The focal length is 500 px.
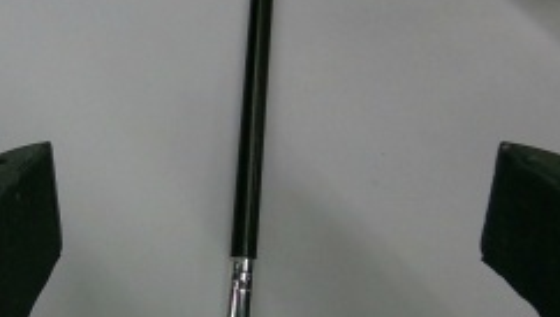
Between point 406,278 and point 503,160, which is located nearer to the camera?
point 503,160

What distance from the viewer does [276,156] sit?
155 millimetres

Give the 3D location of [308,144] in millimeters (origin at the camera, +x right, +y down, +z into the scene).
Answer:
(8, -4, 157)

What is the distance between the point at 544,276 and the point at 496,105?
0.09 m

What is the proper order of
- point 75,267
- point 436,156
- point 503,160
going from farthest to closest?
point 436,156 → point 75,267 → point 503,160

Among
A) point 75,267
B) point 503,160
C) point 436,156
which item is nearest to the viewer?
point 503,160

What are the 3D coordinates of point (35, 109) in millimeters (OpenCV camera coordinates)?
(-76, -15, 148)

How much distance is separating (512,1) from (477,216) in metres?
0.08

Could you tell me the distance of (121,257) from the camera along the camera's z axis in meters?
0.14

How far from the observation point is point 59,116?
0.488ft

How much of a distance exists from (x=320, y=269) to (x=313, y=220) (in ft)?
0.05

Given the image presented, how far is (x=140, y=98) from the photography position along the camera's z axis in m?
0.15

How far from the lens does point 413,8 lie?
0.17 metres

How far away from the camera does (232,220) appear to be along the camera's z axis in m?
0.15

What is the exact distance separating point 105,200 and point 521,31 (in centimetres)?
14.6

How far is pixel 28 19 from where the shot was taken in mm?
155

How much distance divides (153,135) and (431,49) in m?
0.09

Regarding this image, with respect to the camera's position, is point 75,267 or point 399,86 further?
point 399,86

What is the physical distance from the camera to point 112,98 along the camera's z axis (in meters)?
0.15

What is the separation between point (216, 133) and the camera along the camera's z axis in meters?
0.15

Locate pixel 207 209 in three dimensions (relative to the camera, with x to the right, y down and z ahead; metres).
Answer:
(-0.022, 0.015, 0.148)

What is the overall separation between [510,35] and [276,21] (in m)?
0.08

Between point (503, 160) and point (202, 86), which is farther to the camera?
point (202, 86)
